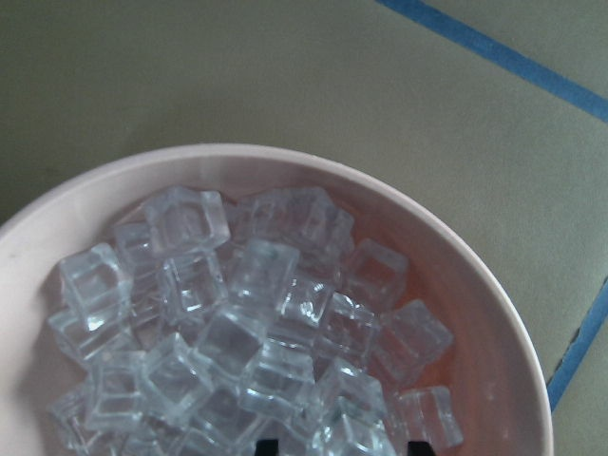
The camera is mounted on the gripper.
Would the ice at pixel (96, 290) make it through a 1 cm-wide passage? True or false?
False.
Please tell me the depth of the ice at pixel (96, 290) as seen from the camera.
17 cm.
